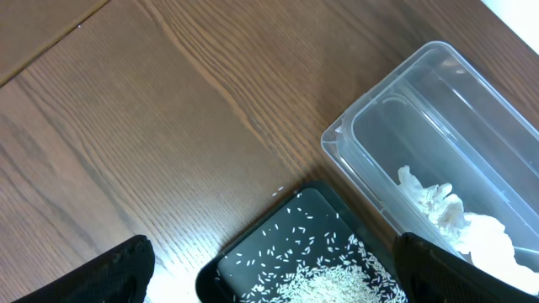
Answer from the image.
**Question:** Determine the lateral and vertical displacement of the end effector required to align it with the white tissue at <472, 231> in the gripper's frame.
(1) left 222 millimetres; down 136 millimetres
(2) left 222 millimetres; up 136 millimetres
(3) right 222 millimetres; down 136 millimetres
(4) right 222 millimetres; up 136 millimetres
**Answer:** (3) right 222 millimetres; down 136 millimetres

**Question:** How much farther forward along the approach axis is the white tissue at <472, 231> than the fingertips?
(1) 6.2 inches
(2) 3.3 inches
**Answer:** (1) 6.2 inches

